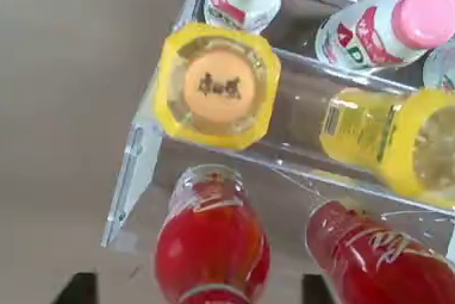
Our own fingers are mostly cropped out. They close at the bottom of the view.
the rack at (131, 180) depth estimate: 0.281 metres
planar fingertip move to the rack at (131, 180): 0.051 metres left, 0.010 metres up
